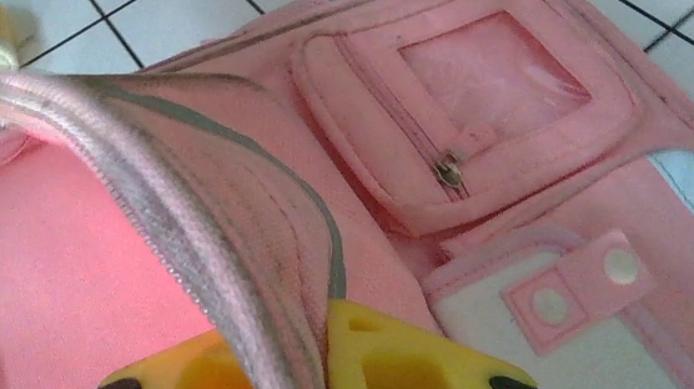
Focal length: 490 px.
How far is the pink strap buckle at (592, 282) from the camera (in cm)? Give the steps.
Physical size ~ 5.3 cm
Opposite edges: (519, 325), (637, 257)
Size in the image = sqrt((637 - 519)**2 + (325 - 257)**2) = 136 px
Distance = focal length * physical size / size in the image = 490 * 5.3 / 136 = 19.1 cm
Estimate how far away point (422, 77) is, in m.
0.248
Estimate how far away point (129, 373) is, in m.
0.066
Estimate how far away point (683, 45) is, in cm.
32.7
